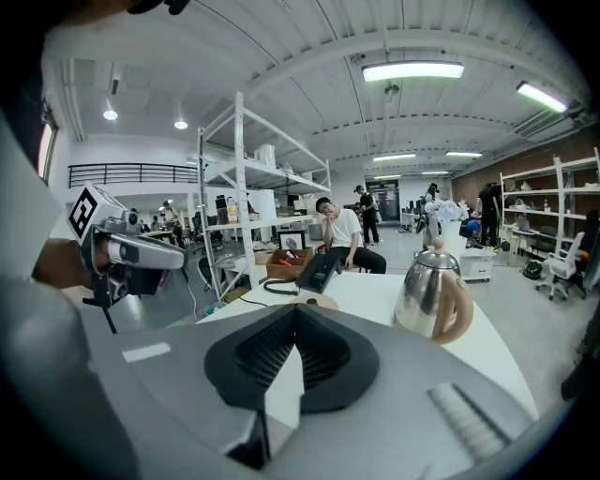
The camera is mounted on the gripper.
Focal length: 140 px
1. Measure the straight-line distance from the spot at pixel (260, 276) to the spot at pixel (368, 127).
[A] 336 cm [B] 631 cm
A
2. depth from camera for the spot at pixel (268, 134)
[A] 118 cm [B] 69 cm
A
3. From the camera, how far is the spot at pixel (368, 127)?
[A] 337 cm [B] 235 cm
B
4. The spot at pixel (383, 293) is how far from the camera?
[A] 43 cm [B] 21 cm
A
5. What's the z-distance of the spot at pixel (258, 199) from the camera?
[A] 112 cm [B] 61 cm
A
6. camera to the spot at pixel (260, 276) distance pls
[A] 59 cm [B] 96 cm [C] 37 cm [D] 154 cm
B
